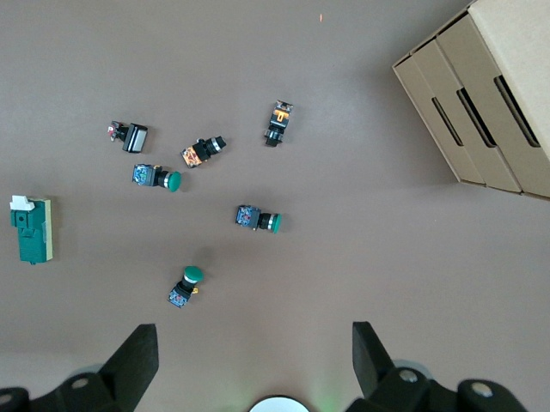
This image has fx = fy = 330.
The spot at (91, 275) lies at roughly 0.663 m from the camera.
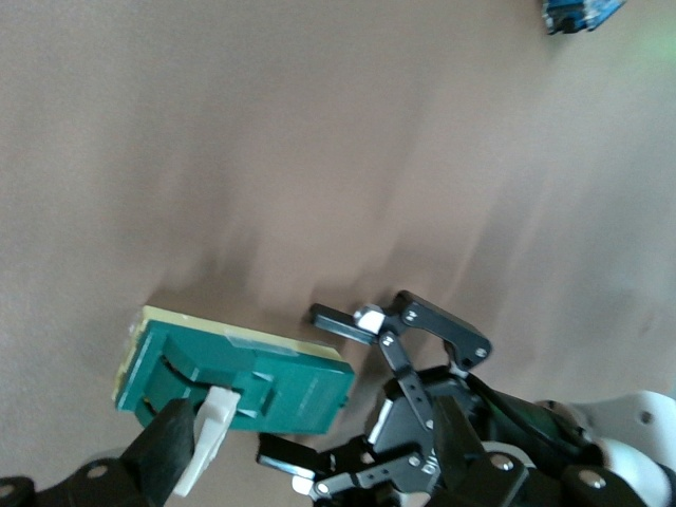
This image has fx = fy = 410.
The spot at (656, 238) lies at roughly 0.418 m from the camera.
